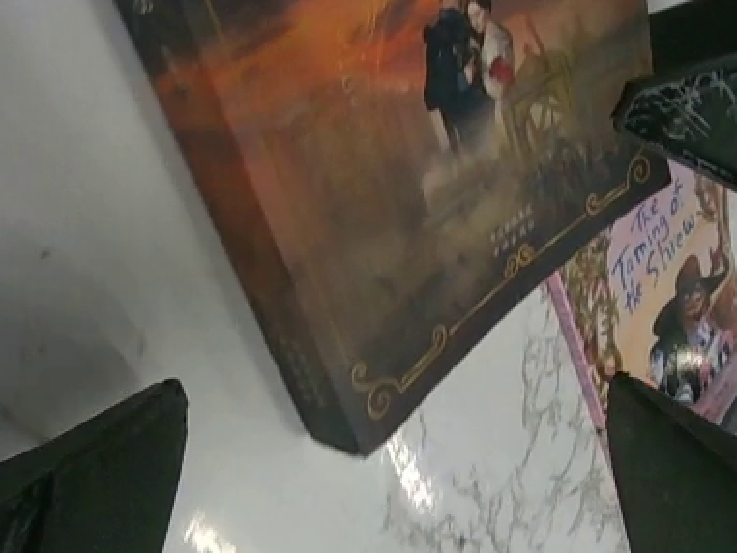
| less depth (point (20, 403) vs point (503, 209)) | point (20, 403) |
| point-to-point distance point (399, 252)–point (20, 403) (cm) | 8.6 |
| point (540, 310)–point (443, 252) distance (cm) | 9.6 |
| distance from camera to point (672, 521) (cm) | 10.9 |
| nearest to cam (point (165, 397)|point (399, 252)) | point (165, 397) |
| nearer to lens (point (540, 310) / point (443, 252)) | point (443, 252) |
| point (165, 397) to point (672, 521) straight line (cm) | 8.7 |
